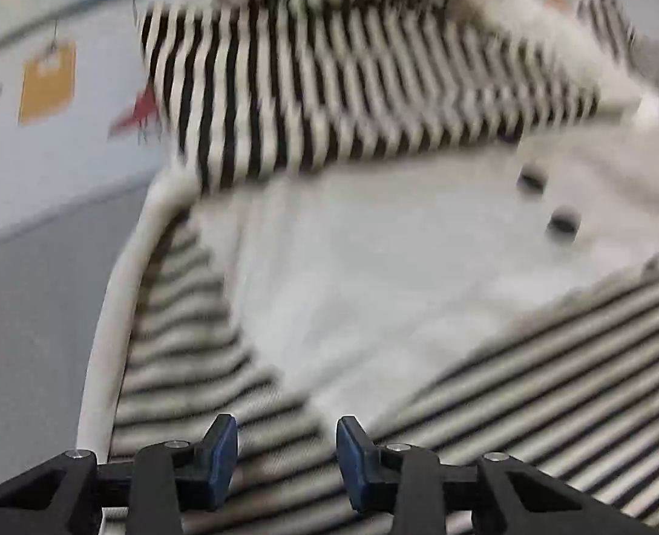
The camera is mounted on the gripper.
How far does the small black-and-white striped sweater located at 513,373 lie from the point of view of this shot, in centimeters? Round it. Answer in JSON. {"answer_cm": 22}
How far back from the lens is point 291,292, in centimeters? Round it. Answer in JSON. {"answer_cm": 23}
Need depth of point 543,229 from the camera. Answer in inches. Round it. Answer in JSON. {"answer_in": 10}
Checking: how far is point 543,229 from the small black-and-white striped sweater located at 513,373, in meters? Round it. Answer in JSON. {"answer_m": 0.10}
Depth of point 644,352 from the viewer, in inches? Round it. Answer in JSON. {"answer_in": 9}
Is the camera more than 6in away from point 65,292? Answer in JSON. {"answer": true}
